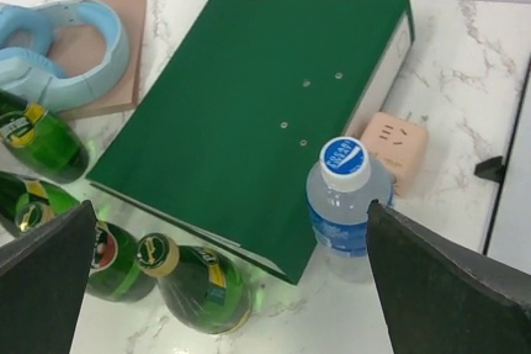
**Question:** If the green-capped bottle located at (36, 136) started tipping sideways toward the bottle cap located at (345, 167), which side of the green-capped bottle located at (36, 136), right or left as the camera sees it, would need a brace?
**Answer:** right

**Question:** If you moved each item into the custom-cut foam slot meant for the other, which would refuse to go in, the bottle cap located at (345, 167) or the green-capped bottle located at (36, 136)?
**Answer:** the green-capped bottle

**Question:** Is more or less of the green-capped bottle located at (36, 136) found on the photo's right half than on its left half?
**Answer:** less

